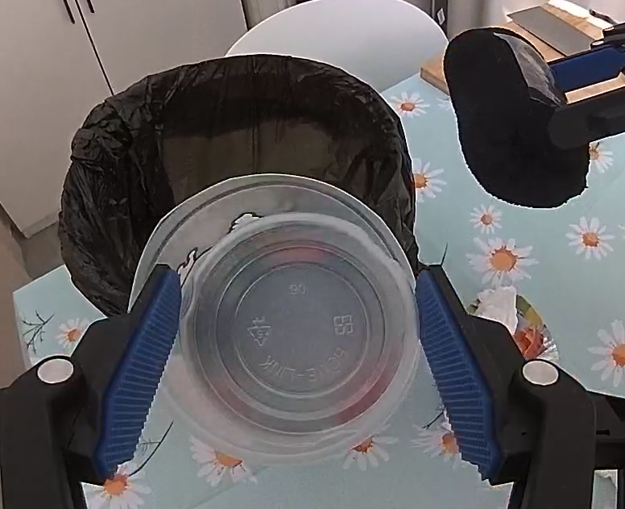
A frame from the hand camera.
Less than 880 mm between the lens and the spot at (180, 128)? Yes
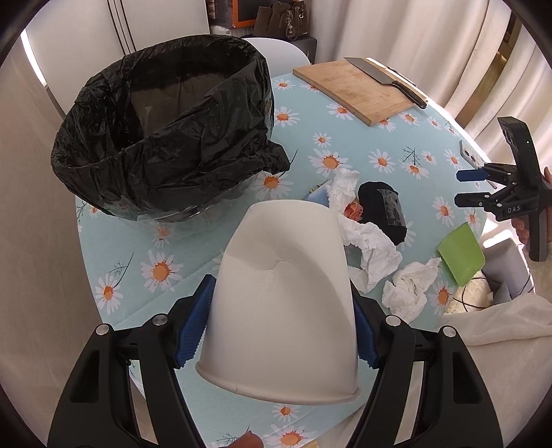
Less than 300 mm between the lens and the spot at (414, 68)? No
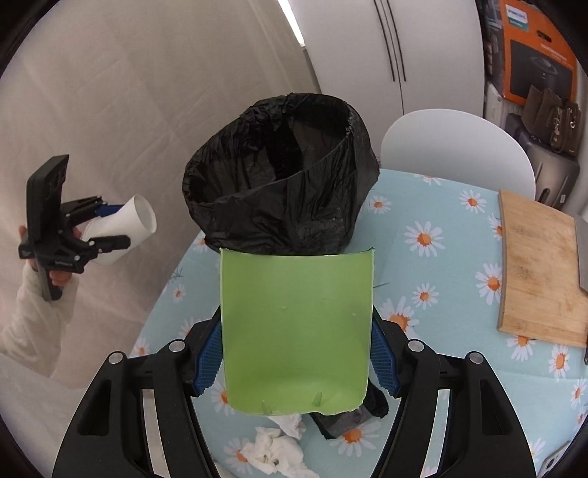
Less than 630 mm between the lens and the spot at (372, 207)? Yes
